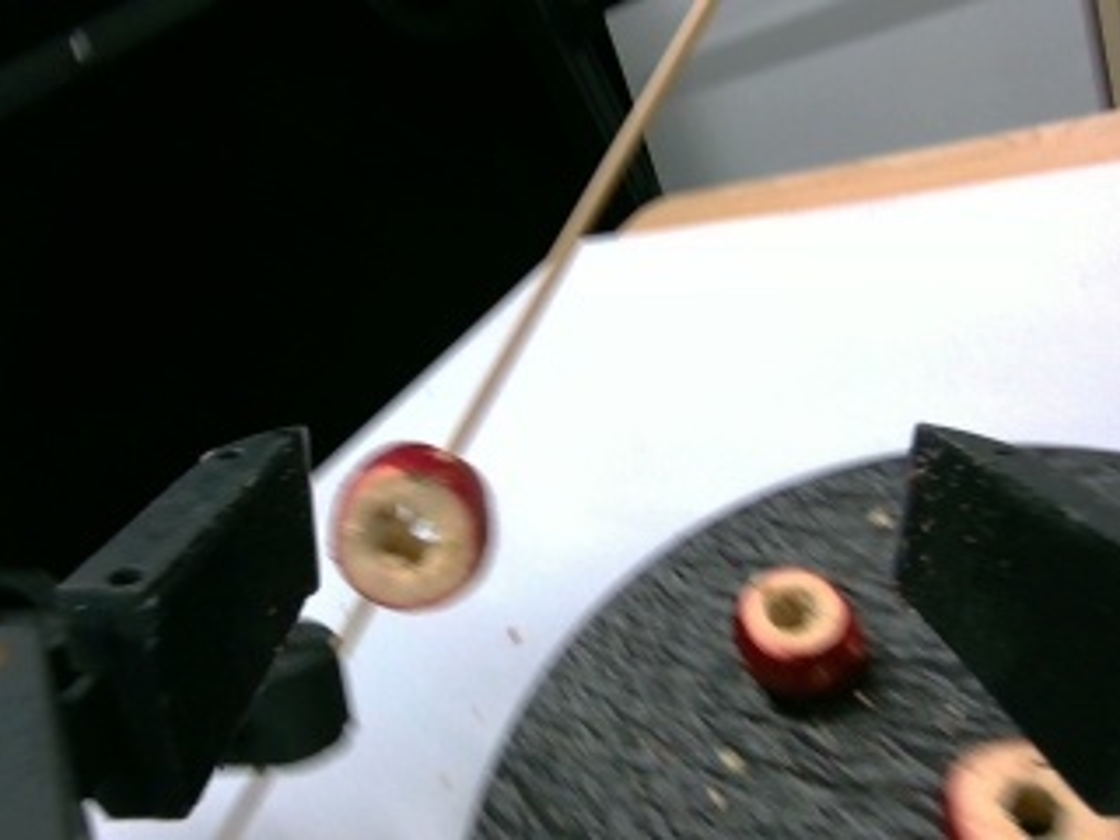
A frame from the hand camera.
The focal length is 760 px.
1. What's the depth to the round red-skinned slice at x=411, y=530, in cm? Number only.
13.3
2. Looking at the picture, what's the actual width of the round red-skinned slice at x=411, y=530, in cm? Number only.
2.8
